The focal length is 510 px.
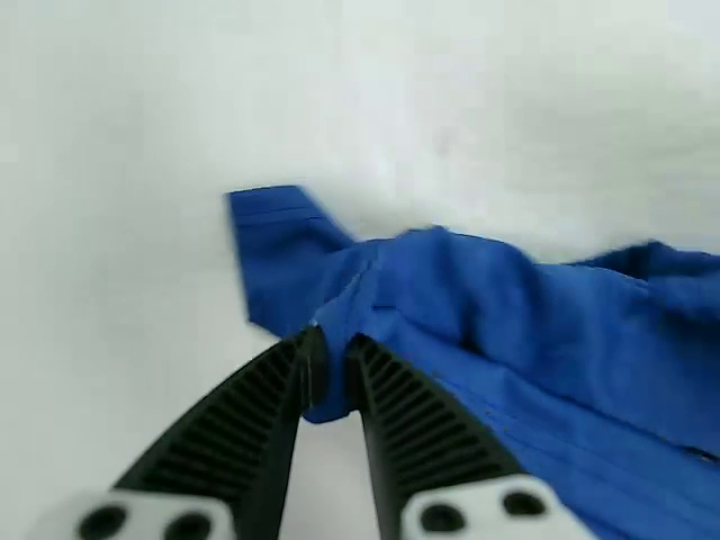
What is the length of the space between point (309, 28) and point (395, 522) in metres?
0.223

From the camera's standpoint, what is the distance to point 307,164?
0.246 metres

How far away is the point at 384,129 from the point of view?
23.4 cm

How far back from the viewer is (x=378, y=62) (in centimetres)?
23.2

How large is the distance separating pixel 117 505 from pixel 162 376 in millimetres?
223

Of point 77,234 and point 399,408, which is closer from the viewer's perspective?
point 399,408

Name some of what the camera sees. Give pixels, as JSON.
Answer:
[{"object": "blue shirt", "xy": [506, 303]}]

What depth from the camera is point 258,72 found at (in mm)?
248

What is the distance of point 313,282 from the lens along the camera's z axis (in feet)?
0.764

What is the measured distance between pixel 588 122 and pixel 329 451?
19.6 cm

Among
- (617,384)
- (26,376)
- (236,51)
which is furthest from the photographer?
(26,376)

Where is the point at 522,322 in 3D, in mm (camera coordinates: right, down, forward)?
(63, 20, 198)

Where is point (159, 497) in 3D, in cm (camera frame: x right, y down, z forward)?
(-2.9, 3.3, 7.5)

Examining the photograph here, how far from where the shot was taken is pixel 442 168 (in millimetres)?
230

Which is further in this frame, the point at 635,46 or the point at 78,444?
the point at 78,444

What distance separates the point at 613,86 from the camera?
20.9 centimetres

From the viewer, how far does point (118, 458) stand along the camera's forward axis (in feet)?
0.971

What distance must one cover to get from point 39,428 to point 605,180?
339 millimetres
